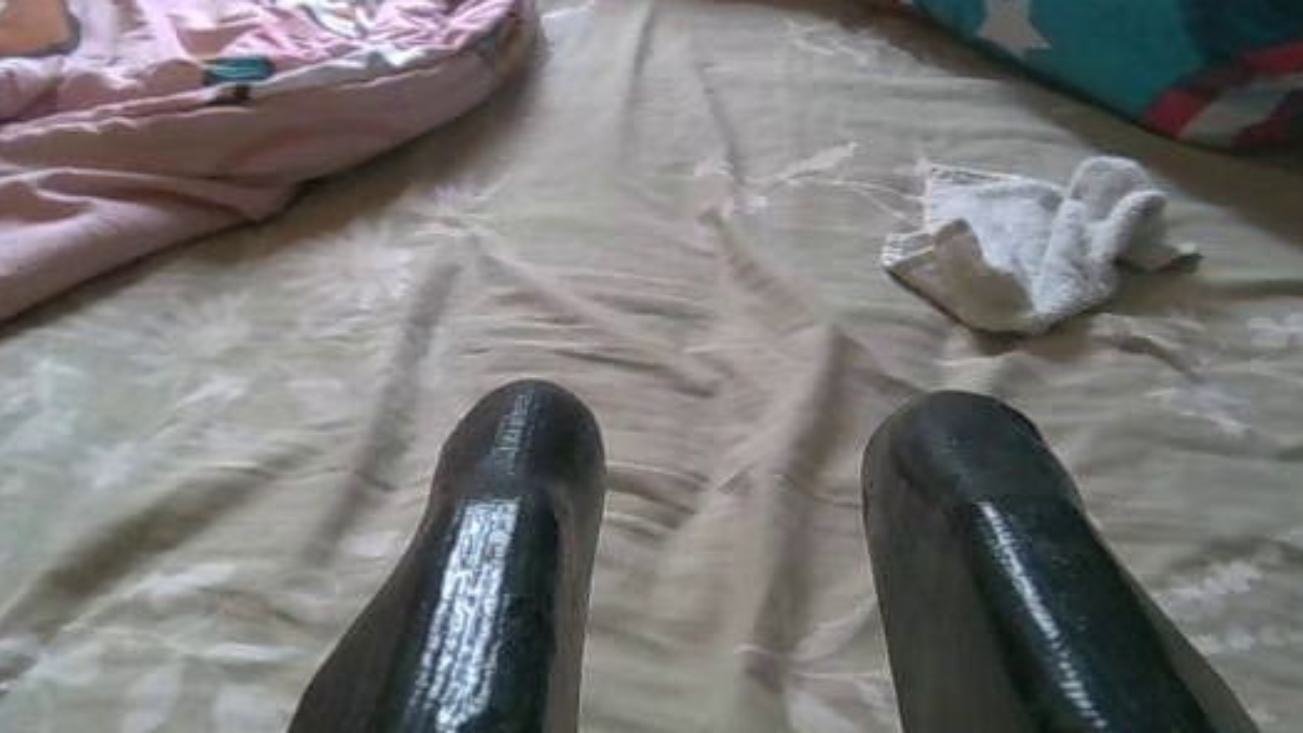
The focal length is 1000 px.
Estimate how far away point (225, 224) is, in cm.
55.3
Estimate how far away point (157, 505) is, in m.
0.401
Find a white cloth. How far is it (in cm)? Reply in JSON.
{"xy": [1028, 244], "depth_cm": 52.0}
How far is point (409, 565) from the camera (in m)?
0.071
